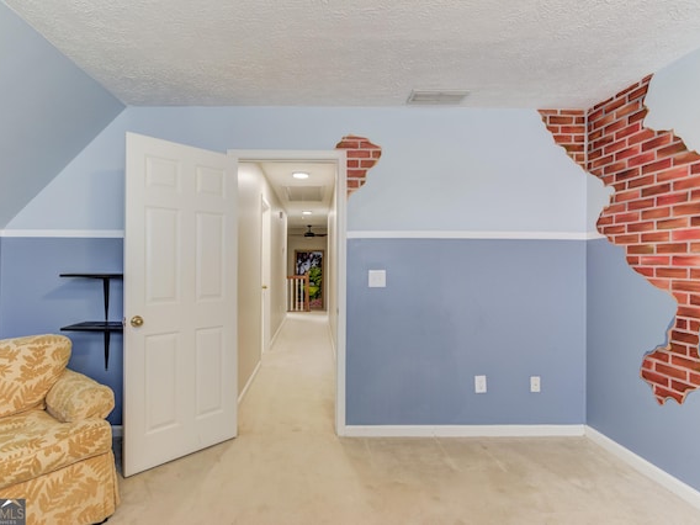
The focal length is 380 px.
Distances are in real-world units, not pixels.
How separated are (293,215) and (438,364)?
6480 mm

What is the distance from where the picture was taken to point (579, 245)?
9.23 ft

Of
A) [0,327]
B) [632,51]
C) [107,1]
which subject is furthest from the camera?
[0,327]

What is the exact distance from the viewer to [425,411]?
2758 millimetres

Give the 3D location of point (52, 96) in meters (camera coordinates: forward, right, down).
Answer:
(2.12, -1.70, -0.94)

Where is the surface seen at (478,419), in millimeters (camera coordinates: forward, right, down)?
(2767, 927, 1135)

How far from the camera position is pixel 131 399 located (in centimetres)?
219

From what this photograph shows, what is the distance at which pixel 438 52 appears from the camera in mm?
2037

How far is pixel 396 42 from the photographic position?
1946 mm

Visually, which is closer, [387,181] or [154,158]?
[154,158]

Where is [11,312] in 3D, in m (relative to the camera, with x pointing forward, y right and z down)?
(2.55, -2.32, 0.34)

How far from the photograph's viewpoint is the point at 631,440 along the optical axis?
240 centimetres

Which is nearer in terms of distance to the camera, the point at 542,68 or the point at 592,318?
the point at 542,68

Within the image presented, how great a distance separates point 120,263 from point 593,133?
3.47 meters

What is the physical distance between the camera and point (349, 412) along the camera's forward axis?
2741mm

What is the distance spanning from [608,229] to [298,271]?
10.1m

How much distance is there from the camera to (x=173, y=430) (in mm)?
2347

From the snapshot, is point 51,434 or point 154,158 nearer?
point 51,434

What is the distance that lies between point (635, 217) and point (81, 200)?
366cm

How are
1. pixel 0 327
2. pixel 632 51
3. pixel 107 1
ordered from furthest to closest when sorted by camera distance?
pixel 0 327
pixel 632 51
pixel 107 1

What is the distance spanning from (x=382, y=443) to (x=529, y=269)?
64.1 inches

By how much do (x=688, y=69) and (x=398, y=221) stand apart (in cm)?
177

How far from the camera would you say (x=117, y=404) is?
2663 millimetres
